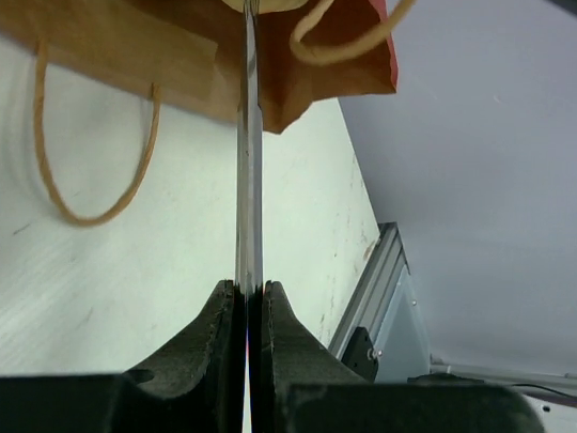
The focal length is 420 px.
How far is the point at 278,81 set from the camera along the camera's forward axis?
11.99 inches

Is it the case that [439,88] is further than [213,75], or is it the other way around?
[439,88]

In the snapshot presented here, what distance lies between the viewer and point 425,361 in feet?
2.387

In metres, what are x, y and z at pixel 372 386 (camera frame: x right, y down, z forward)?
(0.007, 0.014, 0.034)

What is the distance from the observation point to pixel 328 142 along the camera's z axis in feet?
1.600

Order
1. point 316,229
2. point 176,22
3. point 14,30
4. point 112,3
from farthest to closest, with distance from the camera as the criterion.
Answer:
1. point 316,229
2. point 176,22
3. point 112,3
4. point 14,30

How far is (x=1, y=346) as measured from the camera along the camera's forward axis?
186mm

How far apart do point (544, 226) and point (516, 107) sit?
0.168m

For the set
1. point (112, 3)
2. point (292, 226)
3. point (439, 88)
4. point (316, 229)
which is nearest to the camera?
point (112, 3)

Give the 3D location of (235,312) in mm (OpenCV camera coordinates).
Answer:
(-14, 25, 109)

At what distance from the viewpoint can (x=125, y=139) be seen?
0.823 ft

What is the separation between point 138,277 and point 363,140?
0.418 metres

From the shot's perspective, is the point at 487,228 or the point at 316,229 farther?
the point at 487,228

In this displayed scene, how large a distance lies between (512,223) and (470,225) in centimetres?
5.3

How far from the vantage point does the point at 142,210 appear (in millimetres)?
258

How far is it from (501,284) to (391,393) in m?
0.671

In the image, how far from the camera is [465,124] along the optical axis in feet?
1.720

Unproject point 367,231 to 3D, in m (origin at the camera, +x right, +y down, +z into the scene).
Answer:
(0.105, 0.020, 0.563)

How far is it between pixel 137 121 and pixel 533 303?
608 mm

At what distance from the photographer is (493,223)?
578 millimetres

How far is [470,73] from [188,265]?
404mm

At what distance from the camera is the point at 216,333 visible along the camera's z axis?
0.307ft

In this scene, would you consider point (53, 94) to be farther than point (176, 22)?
No
